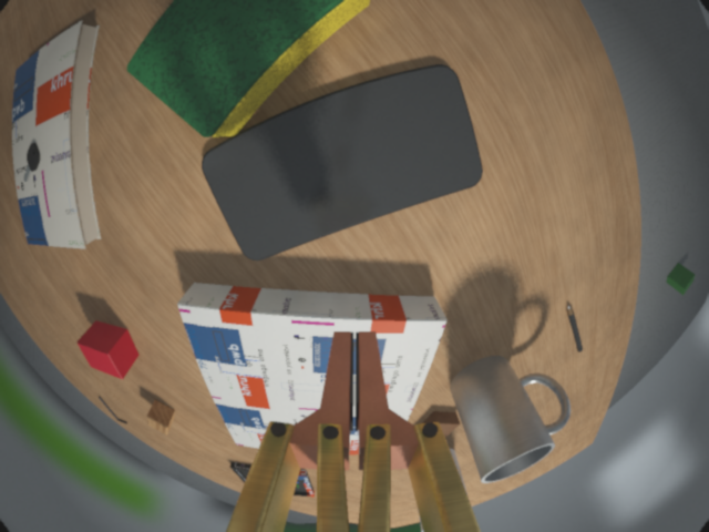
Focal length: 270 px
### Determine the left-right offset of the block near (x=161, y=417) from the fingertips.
Left by 9.2 in

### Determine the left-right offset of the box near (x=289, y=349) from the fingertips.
Left by 1.7 in

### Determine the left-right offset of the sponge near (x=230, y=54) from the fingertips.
Left by 2.1 in

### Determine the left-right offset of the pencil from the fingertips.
Right by 9.0 in

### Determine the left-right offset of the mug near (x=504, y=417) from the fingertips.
Right by 4.6 in

